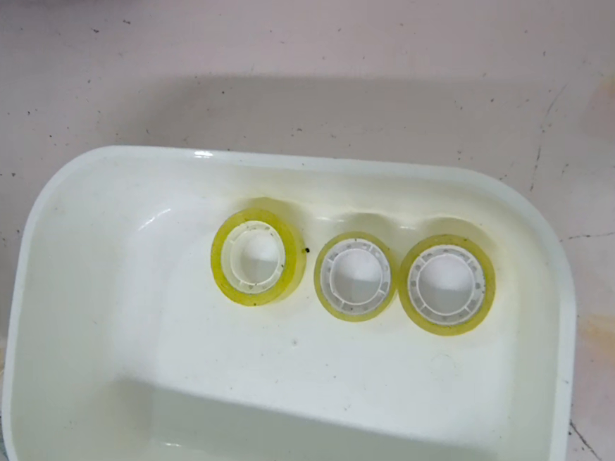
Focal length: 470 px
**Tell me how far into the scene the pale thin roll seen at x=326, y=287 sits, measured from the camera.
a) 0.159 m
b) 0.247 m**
b

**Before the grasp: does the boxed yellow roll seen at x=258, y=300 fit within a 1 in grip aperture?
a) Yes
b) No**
b

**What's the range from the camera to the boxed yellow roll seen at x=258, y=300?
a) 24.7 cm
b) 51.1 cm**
a

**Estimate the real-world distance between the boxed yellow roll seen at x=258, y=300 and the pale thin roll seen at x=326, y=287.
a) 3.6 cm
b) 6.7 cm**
a

